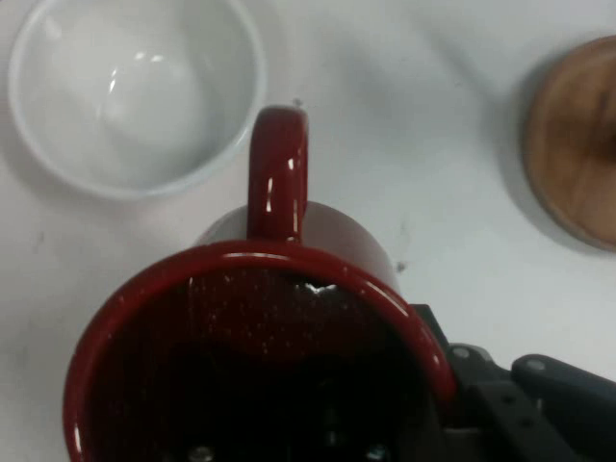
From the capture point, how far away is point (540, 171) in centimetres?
38.1

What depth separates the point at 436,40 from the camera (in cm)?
40.2

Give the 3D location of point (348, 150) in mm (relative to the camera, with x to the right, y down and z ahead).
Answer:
(27, -53, 385)

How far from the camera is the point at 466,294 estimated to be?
1.218ft

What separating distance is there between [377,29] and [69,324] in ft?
0.917

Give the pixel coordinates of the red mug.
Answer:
(260, 375)

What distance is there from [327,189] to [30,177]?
190 mm

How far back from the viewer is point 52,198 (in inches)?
14.72

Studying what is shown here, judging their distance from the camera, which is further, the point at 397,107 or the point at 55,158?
the point at 397,107

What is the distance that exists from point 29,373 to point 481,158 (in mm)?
317

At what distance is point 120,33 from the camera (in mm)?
371

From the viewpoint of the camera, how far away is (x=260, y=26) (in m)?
0.398

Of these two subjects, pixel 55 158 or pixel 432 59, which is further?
pixel 432 59

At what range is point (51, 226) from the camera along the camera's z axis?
0.372 metres

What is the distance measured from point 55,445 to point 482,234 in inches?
11.58

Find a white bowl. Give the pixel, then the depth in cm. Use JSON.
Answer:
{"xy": [134, 92], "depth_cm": 37.7}

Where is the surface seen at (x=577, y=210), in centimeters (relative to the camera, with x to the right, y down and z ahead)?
(17.2, -1.3, 37.7)

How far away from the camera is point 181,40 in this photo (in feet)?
1.235
